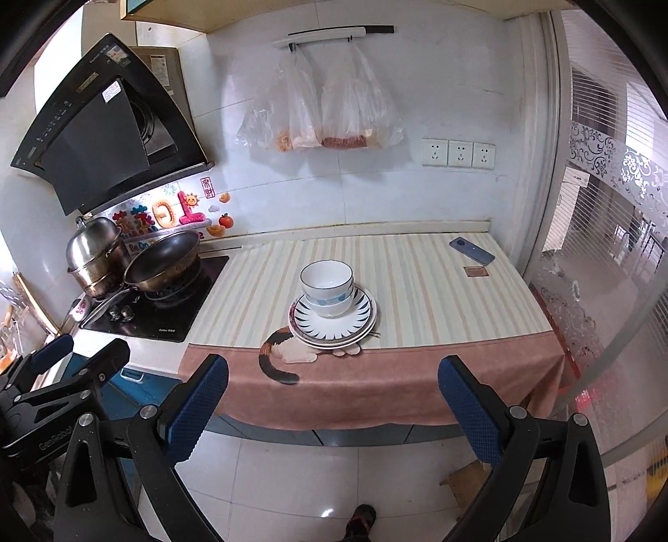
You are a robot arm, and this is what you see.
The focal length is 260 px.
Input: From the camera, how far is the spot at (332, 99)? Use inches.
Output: around 21.9 inches
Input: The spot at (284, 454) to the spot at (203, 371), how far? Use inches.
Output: around 47.8 inches
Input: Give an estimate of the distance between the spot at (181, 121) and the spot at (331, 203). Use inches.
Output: around 21.8 inches
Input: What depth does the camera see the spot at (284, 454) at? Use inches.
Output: around 39.7 inches
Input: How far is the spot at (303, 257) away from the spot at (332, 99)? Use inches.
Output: around 19.7 inches
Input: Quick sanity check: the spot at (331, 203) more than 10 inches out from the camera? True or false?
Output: true
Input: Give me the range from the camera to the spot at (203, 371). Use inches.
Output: around 3.6 inches
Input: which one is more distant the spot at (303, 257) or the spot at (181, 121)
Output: the spot at (303, 257)
